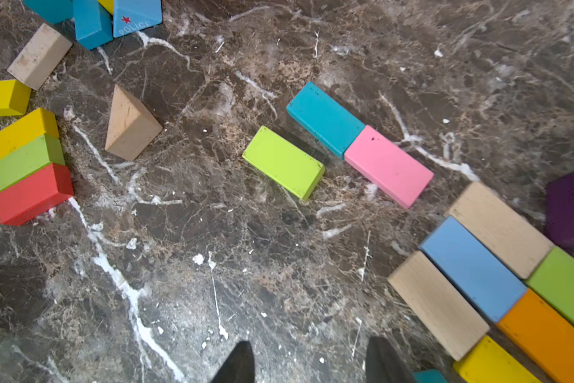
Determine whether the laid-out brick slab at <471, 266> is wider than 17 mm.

Yes

